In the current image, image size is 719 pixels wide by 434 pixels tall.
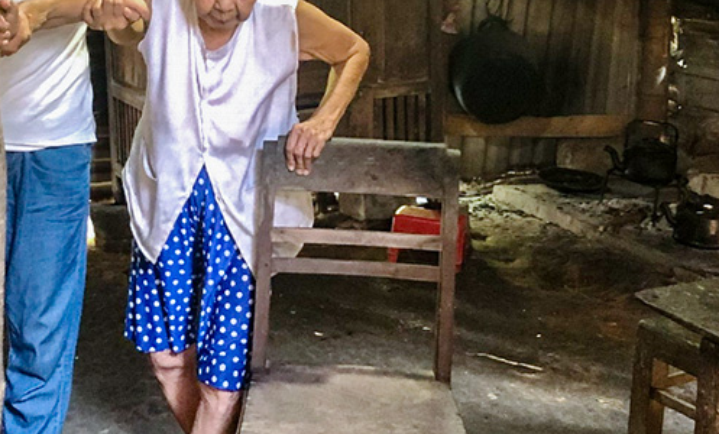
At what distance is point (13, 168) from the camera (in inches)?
124

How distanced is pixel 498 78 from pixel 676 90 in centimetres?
123

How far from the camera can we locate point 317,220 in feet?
22.2

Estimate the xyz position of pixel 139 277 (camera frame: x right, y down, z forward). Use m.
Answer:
(-0.59, 0.16, 3.14)

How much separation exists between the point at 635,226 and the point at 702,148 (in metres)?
0.95

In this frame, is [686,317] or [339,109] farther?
[339,109]

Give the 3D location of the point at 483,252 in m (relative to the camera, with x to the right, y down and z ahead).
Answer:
(0.70, 0.20, 6.78)

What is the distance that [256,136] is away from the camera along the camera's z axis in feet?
10.2

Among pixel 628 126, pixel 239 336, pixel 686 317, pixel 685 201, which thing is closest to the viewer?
pixel 686 317

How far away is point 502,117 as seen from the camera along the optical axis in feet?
26.3

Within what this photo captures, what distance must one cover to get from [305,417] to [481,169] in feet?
18.6

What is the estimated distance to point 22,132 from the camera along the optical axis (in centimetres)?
312

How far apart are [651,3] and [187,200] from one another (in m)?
5.83

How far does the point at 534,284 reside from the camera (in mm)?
6284

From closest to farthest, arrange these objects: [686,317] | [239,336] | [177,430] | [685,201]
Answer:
[686,317] → [239,336] → [177,430] → [685,201]

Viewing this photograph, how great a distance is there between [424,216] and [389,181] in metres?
2.91

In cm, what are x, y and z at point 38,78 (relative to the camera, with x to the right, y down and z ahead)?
(-87, -37, 313)

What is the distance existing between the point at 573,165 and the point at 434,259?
2.53 m

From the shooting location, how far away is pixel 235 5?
2.87 m

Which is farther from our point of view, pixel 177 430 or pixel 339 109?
pixel 177 430

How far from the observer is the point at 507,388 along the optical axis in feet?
16.0

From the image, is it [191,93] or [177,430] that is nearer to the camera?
[191,93]

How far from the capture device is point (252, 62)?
3.03 meters
